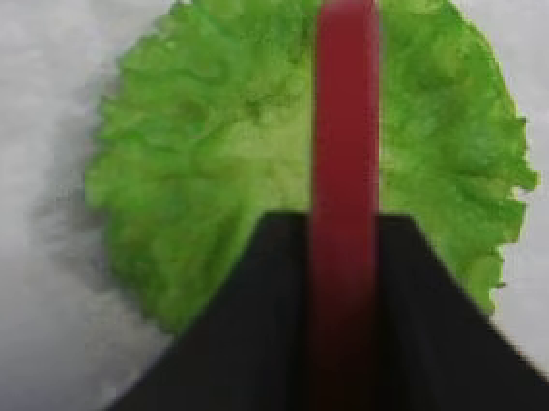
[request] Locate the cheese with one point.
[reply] not in view
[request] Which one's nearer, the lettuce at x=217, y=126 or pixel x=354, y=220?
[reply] pixel x=354, y=220
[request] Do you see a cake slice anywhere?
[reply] no
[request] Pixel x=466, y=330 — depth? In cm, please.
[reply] 8.9
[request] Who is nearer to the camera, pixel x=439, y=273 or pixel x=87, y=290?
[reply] pixel x=439, y=273
